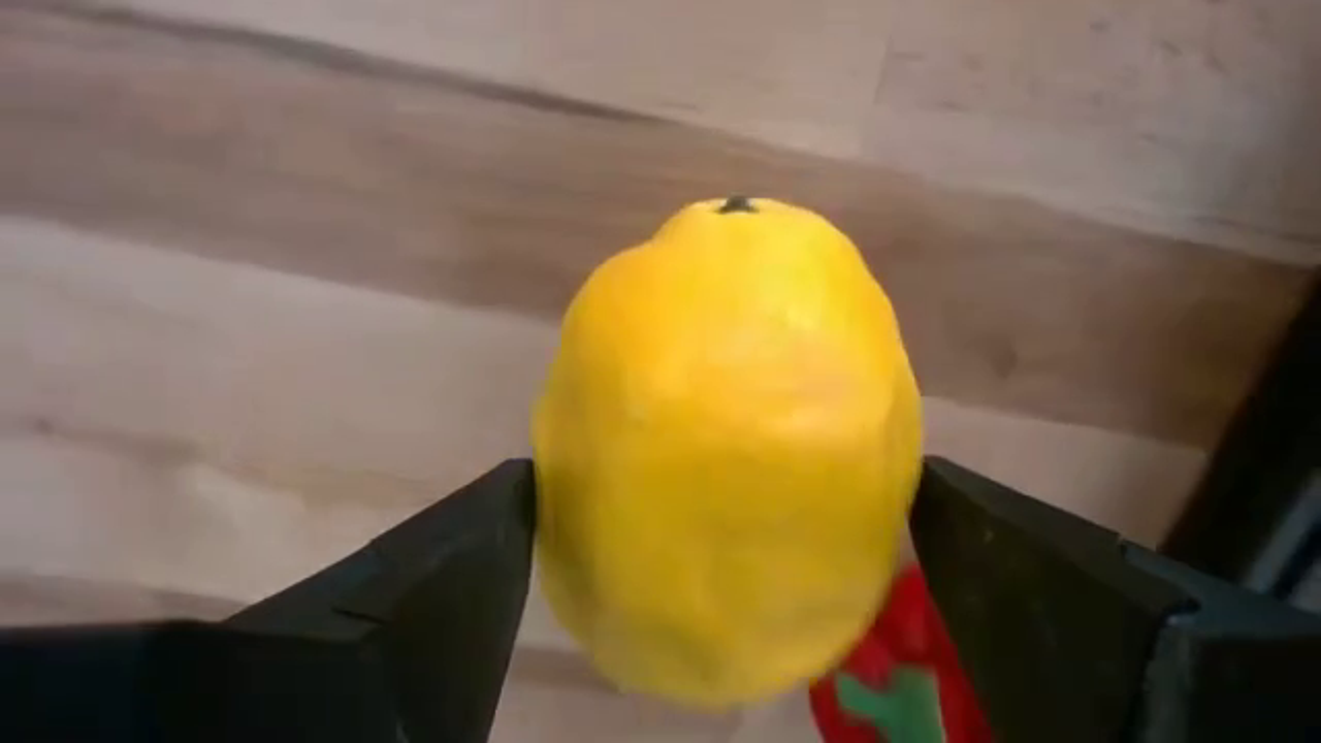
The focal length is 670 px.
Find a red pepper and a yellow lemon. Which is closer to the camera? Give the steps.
Red pepper: at (888, 692), depth: about 14.4 cm
Yellow lemon: at (723, 444), depth: about 8.6 cm
Comparison: 8.6 < 14.4
Closer to the camera: yellow lemon
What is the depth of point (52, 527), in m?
0.157
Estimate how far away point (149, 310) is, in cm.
13.8
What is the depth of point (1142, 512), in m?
0.164
